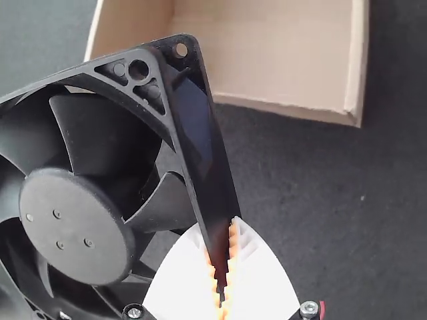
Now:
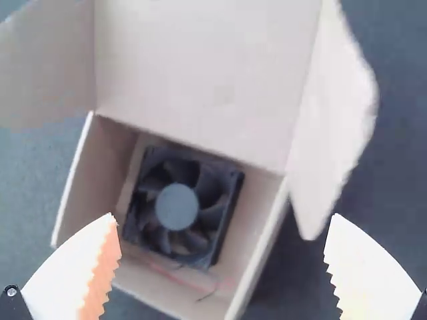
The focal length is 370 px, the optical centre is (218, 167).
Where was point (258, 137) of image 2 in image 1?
out of view
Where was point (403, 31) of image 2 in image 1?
out of view
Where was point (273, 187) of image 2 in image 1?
out of view
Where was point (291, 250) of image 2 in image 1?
[389, 50]
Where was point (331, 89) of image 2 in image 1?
out of view
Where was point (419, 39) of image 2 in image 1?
out of view
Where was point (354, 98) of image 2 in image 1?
out of view
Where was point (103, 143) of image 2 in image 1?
out of view
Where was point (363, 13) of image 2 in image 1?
out of view
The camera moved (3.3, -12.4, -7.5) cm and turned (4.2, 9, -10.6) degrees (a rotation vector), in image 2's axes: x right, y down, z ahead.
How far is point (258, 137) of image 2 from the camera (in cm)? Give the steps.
In image 1: out of view, so can't triangulate
Depth ≈ 24.4 cm
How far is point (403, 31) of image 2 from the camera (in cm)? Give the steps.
In image 1: out of view, so can't triangulate
Depth ≈ 30.7 cm
